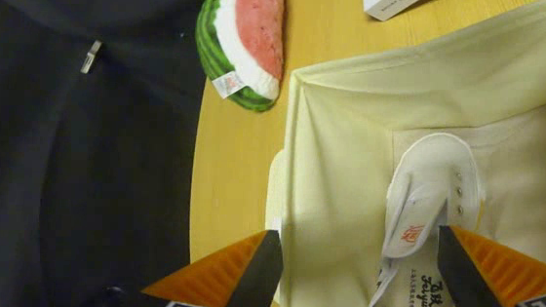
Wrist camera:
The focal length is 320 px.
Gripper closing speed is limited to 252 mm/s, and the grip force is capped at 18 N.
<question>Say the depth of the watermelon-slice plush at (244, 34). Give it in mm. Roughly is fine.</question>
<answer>roughly 432 millimetres</answer>
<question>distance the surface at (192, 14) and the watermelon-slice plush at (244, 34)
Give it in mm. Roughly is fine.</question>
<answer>roughly 457 millimetres</answer>
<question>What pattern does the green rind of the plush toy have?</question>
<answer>The rind has lighter and darker green stripes.</answer>
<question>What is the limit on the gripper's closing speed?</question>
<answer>252 mm/s</answer>
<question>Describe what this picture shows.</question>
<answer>A gripper with orange and black fingers reaches into a cream fabric bin holding a white shoe, with a watermelon-slice plush on the wooden surface beside it.</answer>
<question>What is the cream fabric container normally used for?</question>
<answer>Storing and organising items</answer>
